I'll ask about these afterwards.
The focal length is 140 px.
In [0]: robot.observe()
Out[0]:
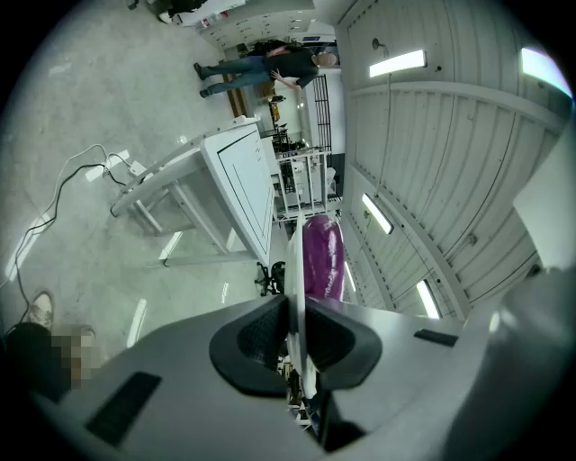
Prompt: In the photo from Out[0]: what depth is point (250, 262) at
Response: 2.26 metres.

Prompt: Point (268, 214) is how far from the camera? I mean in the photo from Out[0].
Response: 0.84 metres.

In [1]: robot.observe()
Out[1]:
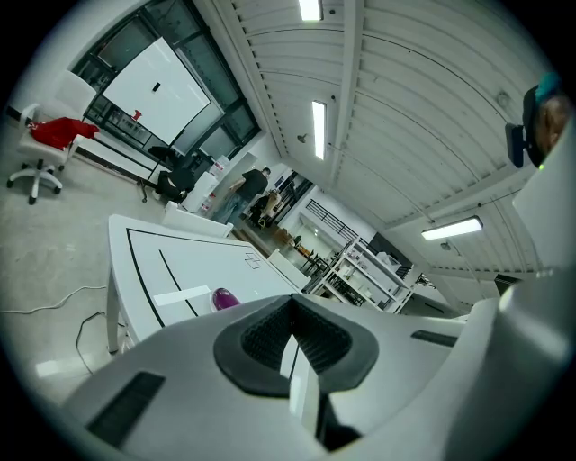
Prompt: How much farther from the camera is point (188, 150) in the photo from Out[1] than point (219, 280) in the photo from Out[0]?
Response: 0.72 metres.

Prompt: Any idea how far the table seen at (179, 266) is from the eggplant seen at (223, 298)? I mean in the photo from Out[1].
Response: 0.15 metres.

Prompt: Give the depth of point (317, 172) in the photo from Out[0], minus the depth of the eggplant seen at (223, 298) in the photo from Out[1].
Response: 3.38 metres.

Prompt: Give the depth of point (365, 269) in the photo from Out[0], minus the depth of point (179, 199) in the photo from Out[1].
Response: 2.24 metres.

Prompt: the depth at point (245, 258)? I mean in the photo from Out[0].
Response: 0.67 metres.

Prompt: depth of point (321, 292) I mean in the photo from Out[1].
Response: 2.72 metres.

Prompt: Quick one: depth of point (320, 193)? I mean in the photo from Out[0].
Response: 4.27 metres.

